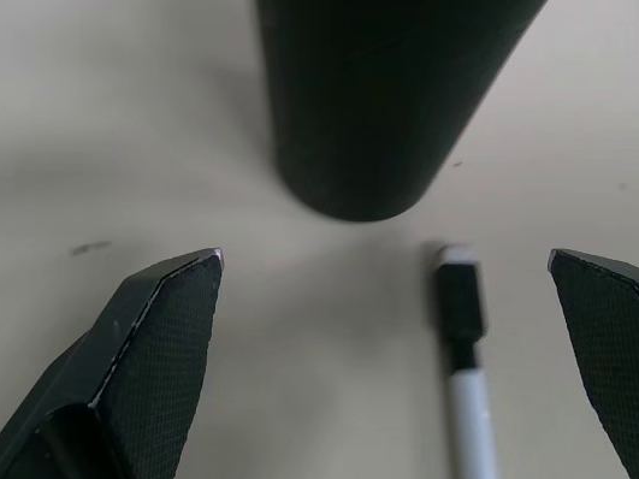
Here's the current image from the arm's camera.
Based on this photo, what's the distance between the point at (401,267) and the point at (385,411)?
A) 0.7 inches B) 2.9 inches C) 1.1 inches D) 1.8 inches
D
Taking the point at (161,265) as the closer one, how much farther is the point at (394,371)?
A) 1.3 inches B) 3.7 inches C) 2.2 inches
C
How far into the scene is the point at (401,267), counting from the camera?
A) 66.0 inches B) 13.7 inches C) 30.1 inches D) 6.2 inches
D
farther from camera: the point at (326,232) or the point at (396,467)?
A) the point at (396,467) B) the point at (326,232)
B
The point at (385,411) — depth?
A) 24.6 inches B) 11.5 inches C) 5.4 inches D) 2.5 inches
C
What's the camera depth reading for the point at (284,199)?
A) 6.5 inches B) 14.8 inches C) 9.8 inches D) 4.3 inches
A
